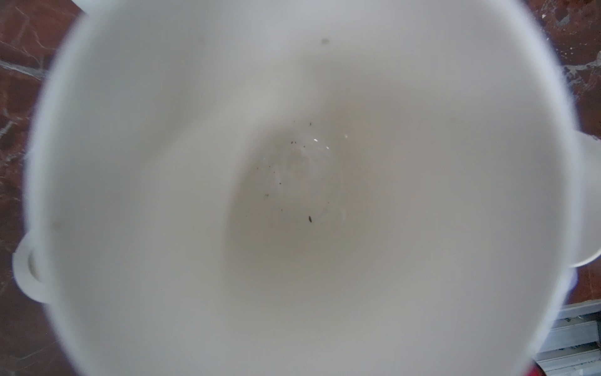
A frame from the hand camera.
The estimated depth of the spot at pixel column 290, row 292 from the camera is 8.8 cm.
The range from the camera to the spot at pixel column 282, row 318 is 8.0 cm.
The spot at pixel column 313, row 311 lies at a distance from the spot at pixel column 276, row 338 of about 1.6 cm.
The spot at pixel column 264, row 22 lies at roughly 4.6 cm from the camera.
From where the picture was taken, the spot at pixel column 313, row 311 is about 8.2 cm away.
